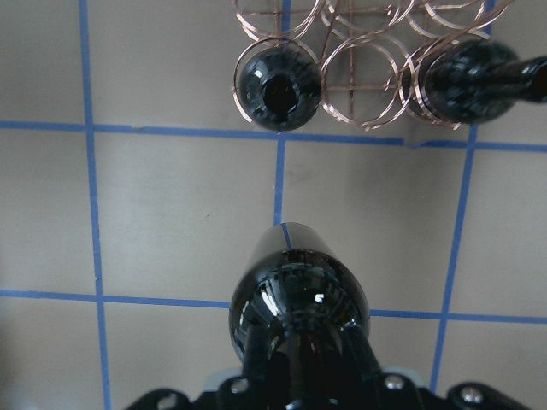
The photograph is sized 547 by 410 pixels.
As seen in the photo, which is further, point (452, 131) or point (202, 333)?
point (202, 333)

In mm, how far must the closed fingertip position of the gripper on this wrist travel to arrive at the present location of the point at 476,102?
257

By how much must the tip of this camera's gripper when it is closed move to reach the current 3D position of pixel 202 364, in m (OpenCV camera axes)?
(-0.121, 0.177, 0.417)

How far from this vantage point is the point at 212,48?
0.47 meters

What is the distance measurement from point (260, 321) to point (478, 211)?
42.7cm

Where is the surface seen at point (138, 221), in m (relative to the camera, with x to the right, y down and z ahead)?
(-0.188, 0.026, 0.529)

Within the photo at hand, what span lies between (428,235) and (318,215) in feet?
0.49

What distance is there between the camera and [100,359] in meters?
0.58

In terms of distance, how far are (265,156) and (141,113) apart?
164mm

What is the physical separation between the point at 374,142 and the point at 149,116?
284 millimetres

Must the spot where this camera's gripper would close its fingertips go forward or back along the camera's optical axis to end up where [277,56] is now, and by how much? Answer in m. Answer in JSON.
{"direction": "forward", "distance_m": 0.167}

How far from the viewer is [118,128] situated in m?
0.50

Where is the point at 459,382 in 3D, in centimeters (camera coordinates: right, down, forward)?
(26.3, 26.2, 57.2)

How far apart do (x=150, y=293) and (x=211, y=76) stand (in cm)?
30.6

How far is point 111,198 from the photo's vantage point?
52.2cm

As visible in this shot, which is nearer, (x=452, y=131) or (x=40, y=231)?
(x=452, y=131)

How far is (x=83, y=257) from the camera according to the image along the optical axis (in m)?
0.54

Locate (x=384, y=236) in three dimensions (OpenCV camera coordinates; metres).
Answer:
(0.140, 0.045, 0.524)

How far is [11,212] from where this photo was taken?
530 mm

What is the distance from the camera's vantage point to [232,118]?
1.620 ft

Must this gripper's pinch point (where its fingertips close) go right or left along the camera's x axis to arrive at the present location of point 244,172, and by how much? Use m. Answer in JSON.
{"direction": "left", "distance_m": 0.055}

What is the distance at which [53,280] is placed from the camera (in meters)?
0.55

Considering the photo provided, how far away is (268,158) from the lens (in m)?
0.50

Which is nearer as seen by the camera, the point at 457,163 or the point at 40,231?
the point at 457,163

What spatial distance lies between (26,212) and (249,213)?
0.30 m

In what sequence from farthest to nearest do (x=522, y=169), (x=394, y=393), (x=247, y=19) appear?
1. (x=522, y=169)
2. (x=247, y=19)
3. (x=394, y=393)

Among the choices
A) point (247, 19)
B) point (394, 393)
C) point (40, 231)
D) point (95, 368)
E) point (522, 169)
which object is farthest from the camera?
point (95, 368)
